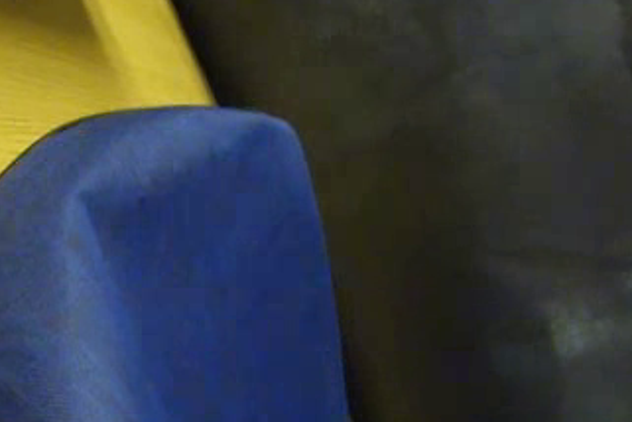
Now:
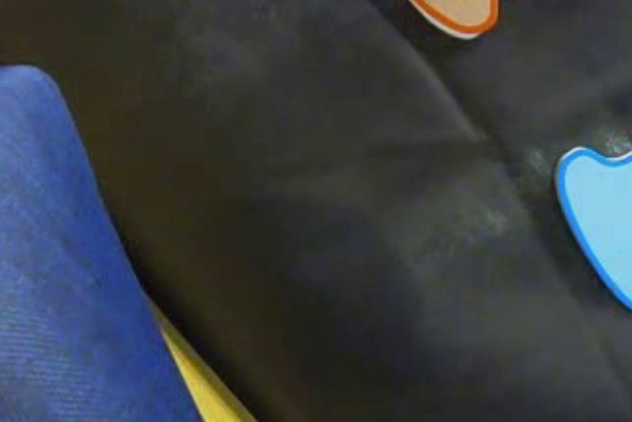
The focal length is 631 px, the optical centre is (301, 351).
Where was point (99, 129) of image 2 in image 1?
[335, 155]
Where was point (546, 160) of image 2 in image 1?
out of view
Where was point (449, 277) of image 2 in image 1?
out of view
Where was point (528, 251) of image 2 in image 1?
out of view
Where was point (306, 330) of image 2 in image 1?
[476, 417]
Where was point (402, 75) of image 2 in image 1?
out of view
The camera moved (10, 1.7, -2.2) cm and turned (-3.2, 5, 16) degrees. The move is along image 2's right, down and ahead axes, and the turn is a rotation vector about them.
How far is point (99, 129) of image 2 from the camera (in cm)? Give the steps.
Same point in image 1: (335, 155)
Lens distortion: too large to triangulate
Depth by eye ≈ 46.6 cm
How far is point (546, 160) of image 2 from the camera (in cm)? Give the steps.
Same point in image 1: out of view, so can't triangulate
Depth by eye ≈ 43.8 cm
